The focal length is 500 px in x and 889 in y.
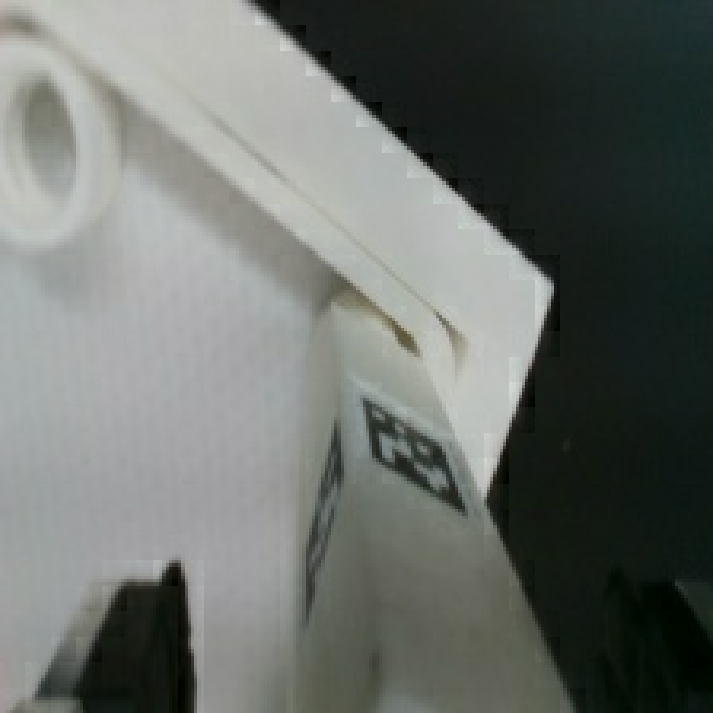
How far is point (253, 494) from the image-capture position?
0.610 ft

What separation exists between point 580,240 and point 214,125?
0.429ft

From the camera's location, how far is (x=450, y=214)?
152 millimetres

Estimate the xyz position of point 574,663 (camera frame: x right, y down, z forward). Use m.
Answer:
(0.090, 0.075, 0.215)

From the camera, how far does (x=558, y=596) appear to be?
20.9 centimetres

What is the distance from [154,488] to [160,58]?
0.09m

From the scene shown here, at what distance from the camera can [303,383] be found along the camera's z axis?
181 millimetres

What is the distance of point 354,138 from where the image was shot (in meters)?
0.15

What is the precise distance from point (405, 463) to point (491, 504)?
112 mm

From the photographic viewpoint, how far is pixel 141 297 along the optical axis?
0.560 ft

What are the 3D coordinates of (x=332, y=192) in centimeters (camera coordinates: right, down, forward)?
(-0.9, -2.6, 14.8)

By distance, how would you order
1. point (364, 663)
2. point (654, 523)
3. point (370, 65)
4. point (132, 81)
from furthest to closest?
1. point (654, 523)
2. point (370, 65)
3. point (132, 81)
4. point (364, 663)

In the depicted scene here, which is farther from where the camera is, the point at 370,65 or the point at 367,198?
the point at 370,65

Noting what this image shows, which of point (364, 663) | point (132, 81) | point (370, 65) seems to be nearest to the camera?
point (364, 663)

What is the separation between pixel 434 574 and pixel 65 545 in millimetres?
160

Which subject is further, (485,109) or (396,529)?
(485,109)

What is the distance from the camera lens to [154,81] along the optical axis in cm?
14.0

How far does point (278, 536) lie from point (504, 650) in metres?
0.13

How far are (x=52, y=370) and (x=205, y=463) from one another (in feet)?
0.17

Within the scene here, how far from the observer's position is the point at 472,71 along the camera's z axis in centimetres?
17.3

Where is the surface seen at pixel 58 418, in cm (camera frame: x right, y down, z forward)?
(-10.4, 1.3, 17.4)

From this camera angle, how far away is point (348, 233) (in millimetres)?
150

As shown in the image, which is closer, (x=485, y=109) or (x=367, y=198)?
(x=367, y=198)
